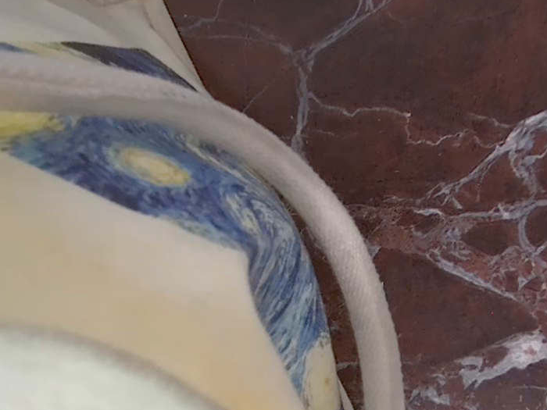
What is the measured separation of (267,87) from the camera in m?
0.31

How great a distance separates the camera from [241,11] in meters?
0.32

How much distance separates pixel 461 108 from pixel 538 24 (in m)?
0.06

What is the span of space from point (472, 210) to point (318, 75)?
4.43 inches

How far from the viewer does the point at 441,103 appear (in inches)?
11.22

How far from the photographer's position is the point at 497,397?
28.1 centimetres

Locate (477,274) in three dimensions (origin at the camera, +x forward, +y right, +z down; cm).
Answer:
(28.2, 11.5, 3.7)

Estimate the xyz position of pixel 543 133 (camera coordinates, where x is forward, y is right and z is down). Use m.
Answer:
(0.270, 0.147, -0.036)

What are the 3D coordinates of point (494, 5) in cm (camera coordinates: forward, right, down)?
(27.6, 12.0, -10.0)

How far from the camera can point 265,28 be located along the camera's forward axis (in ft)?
1.02

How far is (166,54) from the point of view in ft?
1.07

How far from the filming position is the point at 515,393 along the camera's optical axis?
0.912ft

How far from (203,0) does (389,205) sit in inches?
6.09

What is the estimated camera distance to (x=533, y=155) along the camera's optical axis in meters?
0.27

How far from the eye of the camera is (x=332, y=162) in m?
0.30
